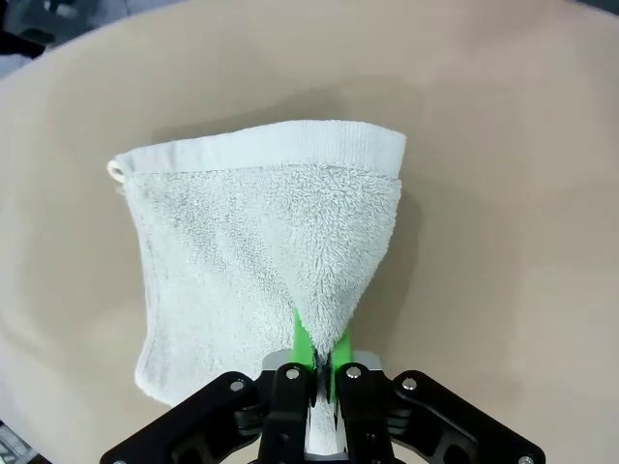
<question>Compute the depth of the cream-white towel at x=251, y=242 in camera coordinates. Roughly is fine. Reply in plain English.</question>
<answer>The cream-white towel at x=251, y=242 sits about 15 cm away.</answer>
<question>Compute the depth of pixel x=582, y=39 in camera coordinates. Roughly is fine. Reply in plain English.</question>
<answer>Pixel x=582, y=39 sits about 13 cm away.</answer>
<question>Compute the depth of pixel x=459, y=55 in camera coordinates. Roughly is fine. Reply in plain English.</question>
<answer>Pixel x=459, y=55 sits about 16 cm away.</answer>
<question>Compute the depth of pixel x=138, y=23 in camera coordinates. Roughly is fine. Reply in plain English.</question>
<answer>Pixel x=138, y=23 sits about 20 cm away.</answer>
